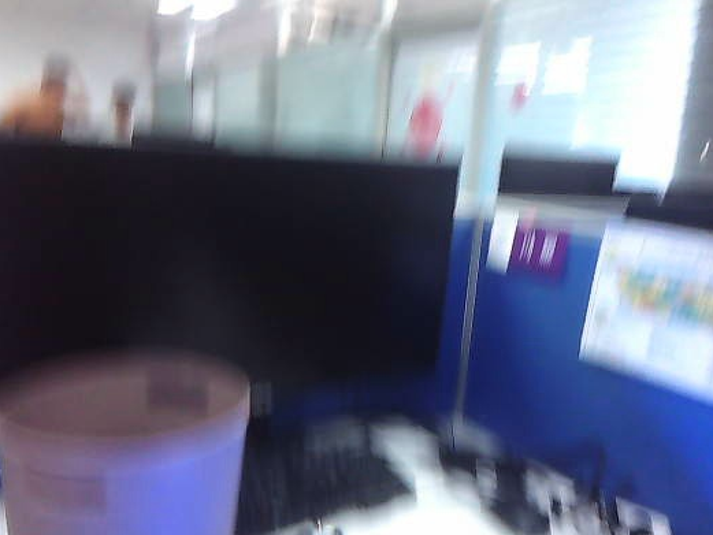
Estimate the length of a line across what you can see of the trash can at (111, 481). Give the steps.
Real span ≈ 17.4 cm
Endpoints: (3, 481), (238, 481)
Apparent span = 238 - 3 = 235 px
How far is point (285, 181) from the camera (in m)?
0.760
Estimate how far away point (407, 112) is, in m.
3.098
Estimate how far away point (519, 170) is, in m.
1.485
